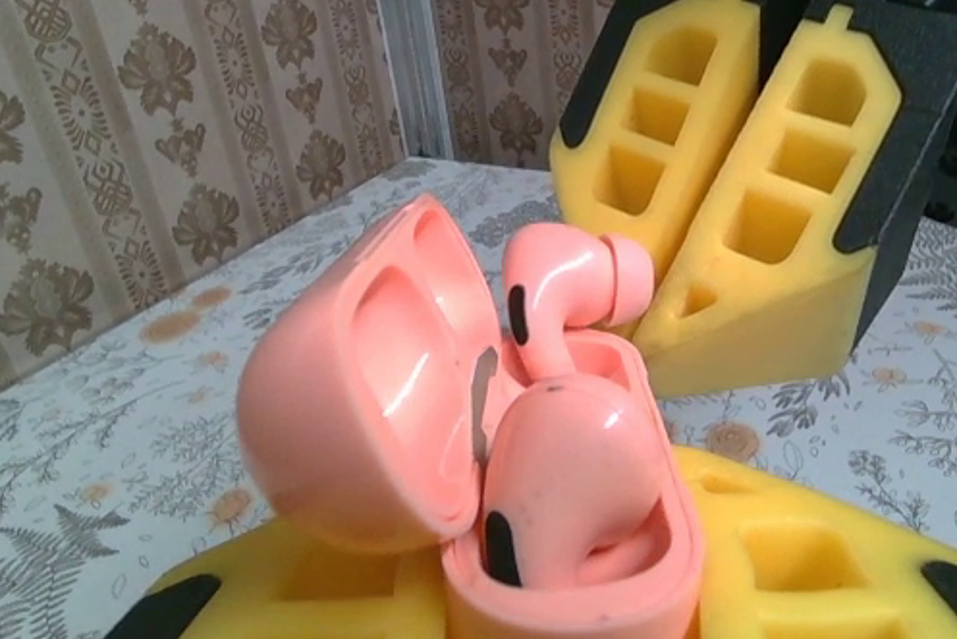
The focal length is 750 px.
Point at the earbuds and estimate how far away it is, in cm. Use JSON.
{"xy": [579, 489], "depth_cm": 5.9}
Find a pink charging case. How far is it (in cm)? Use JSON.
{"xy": [344, 402], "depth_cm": 5.1}
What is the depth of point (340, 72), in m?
0.771
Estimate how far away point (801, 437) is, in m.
0.383
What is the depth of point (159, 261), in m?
0.617
